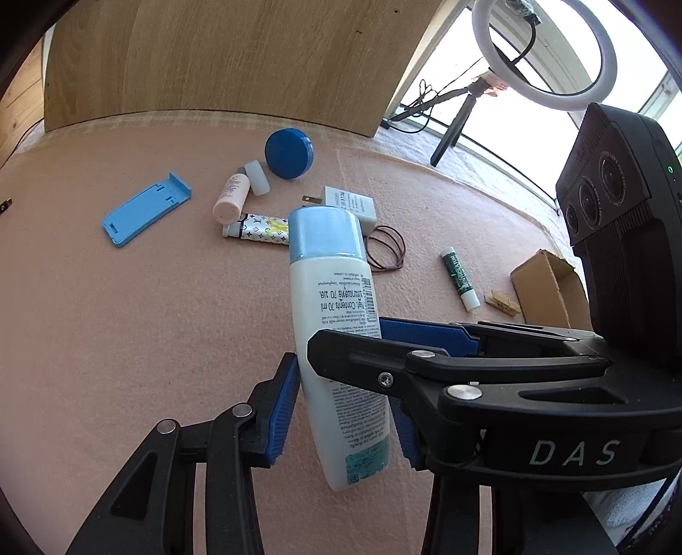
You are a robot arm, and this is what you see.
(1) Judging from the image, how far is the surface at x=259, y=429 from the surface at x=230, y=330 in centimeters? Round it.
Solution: 10
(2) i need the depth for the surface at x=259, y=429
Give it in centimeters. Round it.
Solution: 7
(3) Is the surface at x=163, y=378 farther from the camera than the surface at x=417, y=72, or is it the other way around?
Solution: surface at x=417, y=72
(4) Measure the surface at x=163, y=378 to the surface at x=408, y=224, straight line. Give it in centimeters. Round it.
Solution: 26
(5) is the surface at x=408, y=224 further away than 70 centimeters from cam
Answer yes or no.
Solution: no
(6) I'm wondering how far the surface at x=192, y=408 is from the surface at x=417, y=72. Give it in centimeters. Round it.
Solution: 54
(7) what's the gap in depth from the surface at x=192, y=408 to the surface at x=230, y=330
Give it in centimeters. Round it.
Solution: 3
